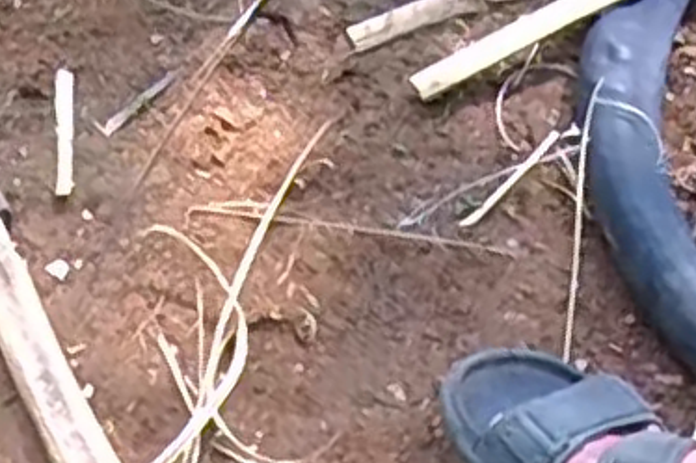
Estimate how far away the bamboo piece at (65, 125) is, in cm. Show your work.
Endpoints: (64, 68), (64, 197)
True size ≈ 10.1 cm
Size in the image = 197 - 68 = 129 px
Focal length ≈ 1090 px
Depth = focal length × true size / size in the image = 1090 × 10.1 / 129 = 85.3 cm
